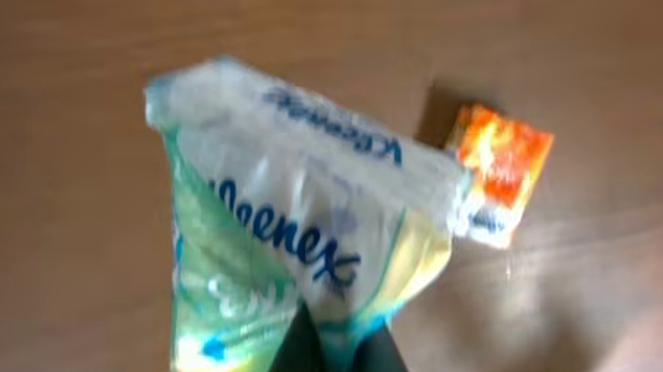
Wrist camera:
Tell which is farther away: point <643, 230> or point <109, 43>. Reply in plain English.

Looks like point <643, 230>.

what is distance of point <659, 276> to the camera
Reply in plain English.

The camera is 37.5 cm from point <659, 276>.

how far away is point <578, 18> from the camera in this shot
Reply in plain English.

It's roughly 31.2 cm from the lens.

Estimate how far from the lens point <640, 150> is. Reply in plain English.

Point <640, 150> sits about 34.6 cm away.

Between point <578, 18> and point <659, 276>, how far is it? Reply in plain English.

approx 21.9 cm

